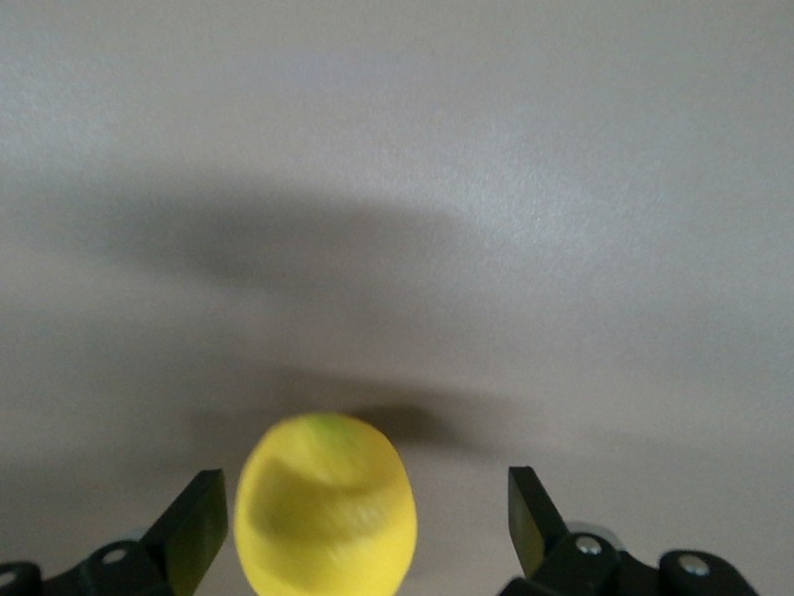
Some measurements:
How far are the pincers' tips from the lemon near 326,508? In inches, please.
Answer:
approximately 1.2in
